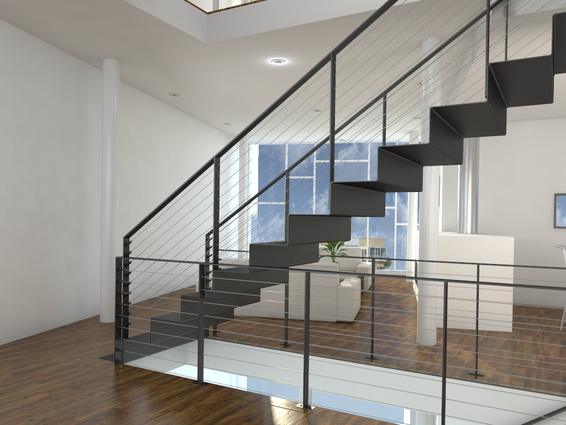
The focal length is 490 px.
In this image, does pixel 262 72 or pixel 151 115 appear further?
pixel 151 115

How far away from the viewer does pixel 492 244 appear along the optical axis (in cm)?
439

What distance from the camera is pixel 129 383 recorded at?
9.34 ft

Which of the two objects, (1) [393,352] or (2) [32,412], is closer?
(2) [32,412]

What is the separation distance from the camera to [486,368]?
3.26 m

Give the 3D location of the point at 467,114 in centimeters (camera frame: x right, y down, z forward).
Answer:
(90, -54, 240)

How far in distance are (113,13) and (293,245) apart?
81.9 inches

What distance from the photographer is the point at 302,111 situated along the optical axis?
21.3 ft

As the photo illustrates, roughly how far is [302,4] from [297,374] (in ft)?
8.96

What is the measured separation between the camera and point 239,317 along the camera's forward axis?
479 centimetres

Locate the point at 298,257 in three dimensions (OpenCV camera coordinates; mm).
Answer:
(105, 215, 3272)

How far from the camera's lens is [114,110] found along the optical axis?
448cm

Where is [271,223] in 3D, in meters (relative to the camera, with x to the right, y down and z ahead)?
(-0.23, -0.04, 9.43)

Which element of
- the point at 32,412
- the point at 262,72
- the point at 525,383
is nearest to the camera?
the point at 32,412

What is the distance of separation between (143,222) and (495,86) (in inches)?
86.0

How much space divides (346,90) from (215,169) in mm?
3003

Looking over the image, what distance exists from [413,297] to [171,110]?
3.92 meters

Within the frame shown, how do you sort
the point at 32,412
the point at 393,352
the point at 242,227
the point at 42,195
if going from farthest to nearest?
the point at 242,227 > the point at 42,195 > the point at 393,352 > the point at 32,412

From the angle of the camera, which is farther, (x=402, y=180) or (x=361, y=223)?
(x=361, y=223)

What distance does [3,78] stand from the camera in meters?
3.63

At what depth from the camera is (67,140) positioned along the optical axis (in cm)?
434

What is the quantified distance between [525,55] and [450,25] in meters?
0.60

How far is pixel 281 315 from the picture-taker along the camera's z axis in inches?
188
